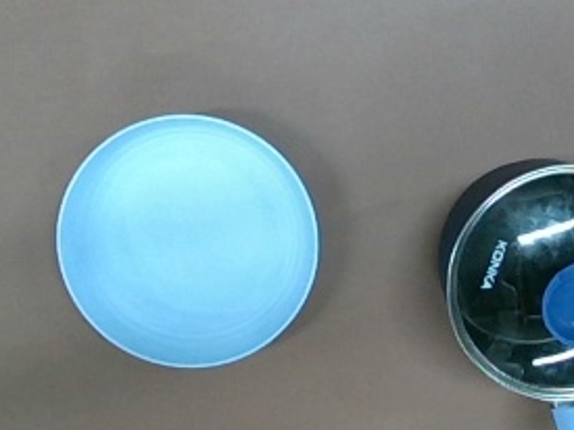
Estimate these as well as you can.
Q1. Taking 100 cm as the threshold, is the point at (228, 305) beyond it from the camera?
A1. nope

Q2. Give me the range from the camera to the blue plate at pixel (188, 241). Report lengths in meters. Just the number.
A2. 0.651

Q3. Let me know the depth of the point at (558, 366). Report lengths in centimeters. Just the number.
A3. 57.8

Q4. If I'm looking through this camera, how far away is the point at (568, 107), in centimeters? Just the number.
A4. 62.3

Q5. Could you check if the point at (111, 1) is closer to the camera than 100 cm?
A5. yep

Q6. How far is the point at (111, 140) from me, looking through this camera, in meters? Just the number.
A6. 0.611

